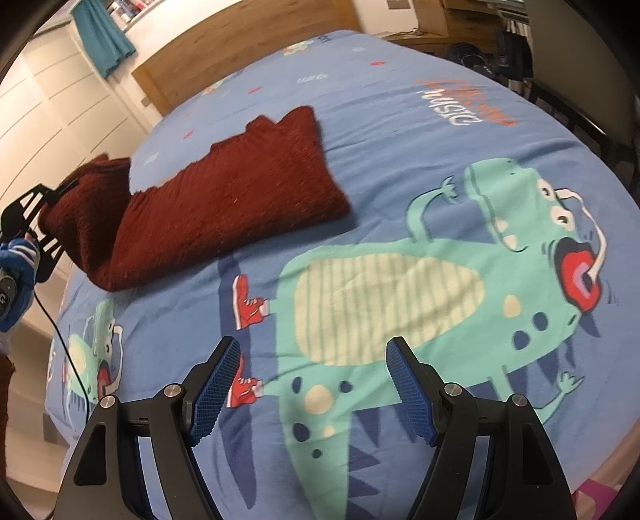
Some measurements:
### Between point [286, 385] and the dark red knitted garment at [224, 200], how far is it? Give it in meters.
~0.182 metres

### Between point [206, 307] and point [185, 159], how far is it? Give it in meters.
~0.408 metres

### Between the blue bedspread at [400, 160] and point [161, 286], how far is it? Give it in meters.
~0.290 metres

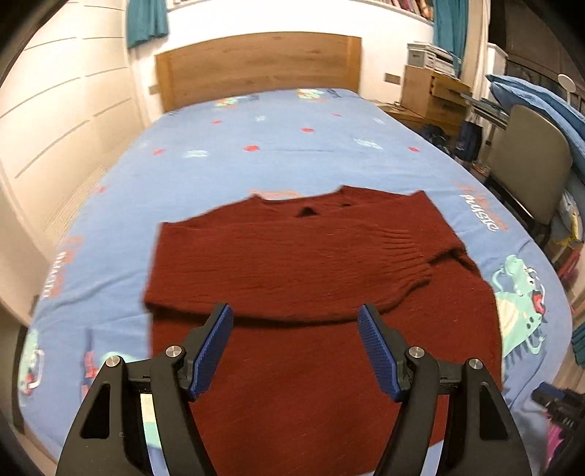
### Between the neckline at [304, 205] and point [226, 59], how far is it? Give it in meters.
~1.608 metres

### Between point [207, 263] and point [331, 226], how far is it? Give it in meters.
~0.199 metres

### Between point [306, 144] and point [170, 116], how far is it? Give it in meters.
~1.177 metres

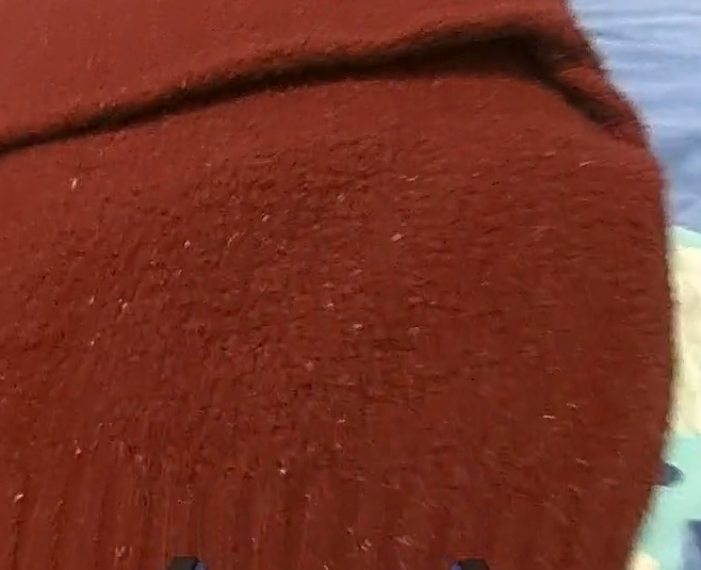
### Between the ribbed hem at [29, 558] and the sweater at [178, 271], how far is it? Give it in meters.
~0.103 metres

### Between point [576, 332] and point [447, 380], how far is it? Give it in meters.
~0.044 metres

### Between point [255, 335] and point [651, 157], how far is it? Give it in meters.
~0.160 metres

